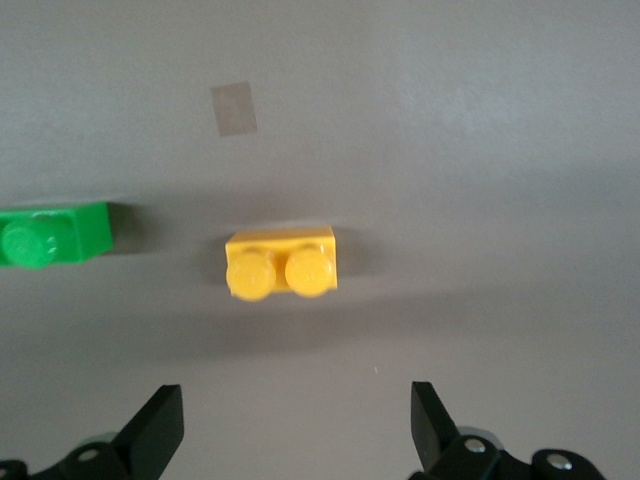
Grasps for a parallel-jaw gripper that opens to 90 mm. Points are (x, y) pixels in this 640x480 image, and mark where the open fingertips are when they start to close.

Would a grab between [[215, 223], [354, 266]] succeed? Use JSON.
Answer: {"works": true}

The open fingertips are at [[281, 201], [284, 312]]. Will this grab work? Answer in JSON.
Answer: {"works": true}

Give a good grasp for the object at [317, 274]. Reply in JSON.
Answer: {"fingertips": [[280, 217], [285, 297]]}

